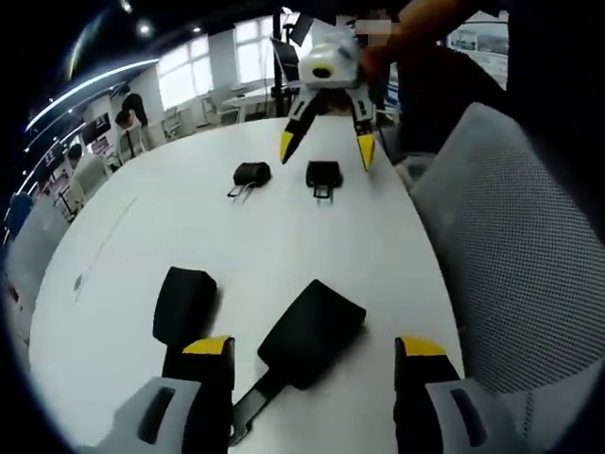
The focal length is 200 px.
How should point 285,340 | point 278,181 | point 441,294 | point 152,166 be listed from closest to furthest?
point 285,340
point 441,294
point 278,181
point 152,166

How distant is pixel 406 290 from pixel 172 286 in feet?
0.691

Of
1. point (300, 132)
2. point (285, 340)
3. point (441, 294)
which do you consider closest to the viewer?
point (285, 340)

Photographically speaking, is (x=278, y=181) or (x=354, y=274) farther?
(x=278, y=181)

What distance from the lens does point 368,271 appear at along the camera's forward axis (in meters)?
0.182

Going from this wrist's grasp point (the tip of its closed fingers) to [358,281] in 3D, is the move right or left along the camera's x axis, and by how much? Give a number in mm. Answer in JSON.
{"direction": "right", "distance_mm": 40}

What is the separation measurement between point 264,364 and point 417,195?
286mm

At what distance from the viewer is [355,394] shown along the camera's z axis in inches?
4.37

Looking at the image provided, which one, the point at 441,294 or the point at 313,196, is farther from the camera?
the point at 313,196

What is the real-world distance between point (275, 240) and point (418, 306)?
0.516ft

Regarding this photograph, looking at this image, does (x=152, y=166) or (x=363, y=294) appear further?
(x=152, y=166)

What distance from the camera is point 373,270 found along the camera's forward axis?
18.3 cm

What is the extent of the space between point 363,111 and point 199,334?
0.310 metres

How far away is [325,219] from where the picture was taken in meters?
0.231

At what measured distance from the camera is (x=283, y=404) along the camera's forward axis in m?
0.108

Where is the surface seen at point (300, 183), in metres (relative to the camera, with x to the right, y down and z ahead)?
(-0.016, -0.084, 0.285)

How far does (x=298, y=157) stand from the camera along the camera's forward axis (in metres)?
0.345

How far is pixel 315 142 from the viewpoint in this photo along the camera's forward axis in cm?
39.6

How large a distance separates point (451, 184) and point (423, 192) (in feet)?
0.183

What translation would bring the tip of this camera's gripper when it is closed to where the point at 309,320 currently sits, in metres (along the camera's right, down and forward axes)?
(-0.004, -0.005, 0.012)

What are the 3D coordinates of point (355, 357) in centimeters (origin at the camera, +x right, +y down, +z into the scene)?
(3.4, 8.9, 13.1)

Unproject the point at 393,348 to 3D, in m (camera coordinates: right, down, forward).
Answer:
(0.066, 0.086, 0.132)

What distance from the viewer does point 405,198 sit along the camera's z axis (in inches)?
10.14

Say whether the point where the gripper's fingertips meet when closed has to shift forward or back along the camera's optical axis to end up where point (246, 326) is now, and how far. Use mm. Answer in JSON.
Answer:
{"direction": "forward", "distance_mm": 34}

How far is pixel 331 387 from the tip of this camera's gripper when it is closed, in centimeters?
4.9

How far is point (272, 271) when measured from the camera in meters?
0.186

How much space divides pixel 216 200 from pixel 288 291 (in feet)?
0.613
